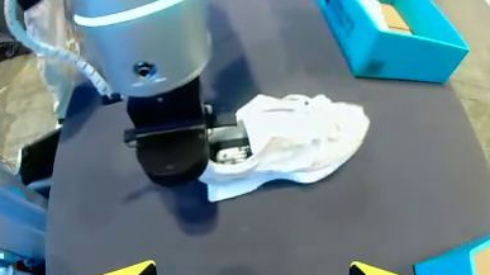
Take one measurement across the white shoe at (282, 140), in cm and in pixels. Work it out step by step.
Actual span ≈ 12.4 cm
Edges: (275, 100), (290, 180)
Apparent span = √((290 - 275)² + (180 - 100)²) = 81 px
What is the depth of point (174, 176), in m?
0.229
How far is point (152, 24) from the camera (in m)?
0.133
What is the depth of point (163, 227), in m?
0.394
